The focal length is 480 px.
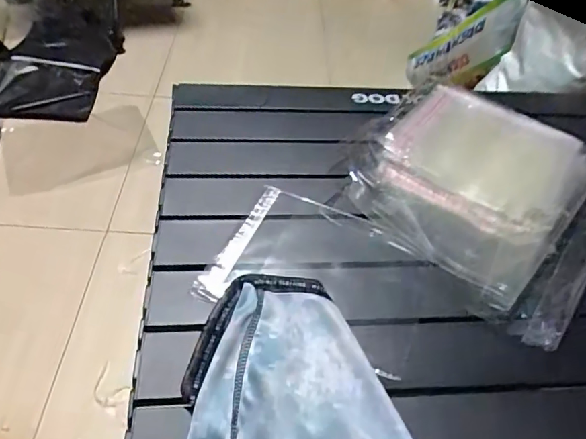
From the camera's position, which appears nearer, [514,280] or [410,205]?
[514,280]

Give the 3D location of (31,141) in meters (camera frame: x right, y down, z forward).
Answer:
(-0.680, -0.201, 1.225)

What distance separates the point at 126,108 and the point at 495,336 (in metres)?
1.194

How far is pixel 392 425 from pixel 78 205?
90.6cm

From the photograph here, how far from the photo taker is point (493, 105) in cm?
60.0

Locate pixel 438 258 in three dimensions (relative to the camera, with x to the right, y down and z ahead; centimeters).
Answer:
(13.3, 3.5, 43.6)

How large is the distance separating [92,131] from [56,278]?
1.460ft

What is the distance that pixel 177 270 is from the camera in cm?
40.5

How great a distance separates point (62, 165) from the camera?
1.250m

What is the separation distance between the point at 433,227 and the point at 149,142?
0.918 m

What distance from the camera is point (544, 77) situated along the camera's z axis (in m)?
0.761

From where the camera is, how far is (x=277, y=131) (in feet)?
1.809

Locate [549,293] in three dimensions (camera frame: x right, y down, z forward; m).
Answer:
(0.218, 0.063, 0.409)

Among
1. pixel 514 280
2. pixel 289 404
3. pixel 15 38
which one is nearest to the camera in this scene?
pixel 289 404

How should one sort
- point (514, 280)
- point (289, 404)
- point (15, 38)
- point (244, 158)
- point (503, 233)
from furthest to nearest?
point (15, 38), point (244, 158), point (503, 233), point (514, 280), point (289, 404)

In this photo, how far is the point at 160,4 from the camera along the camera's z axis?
1.728 metres

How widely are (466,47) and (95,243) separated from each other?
3.145 ft

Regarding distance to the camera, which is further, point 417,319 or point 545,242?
point 545,242

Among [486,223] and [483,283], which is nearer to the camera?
[483,283]

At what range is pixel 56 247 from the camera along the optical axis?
3.275 feet

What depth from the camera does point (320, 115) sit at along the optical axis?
577mm

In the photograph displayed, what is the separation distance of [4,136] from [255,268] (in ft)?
3.521

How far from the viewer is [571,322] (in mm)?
395
